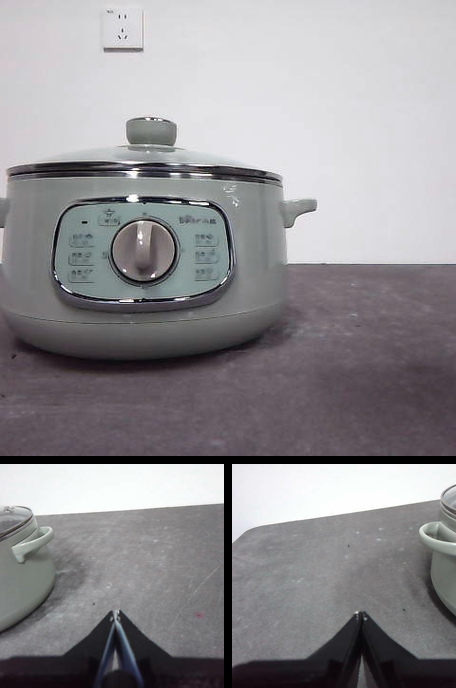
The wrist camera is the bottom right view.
Compared with the spot at 339,651, is the bare counter located at 302,580 closer to the camera? True or false?
false
i need the depth for the spot at 307,612
Round it.
33 cm
Looking at this photo, is the spot at 337,668 farther from the camera than the spot at 391,583? True or false?
false
The spot at 292,610 closer than 20 cm to the lens? True or false?
false
Please determine how far apart the spot at 292,610 and the bare counter located at 302,580 are. Round it.
8 cm
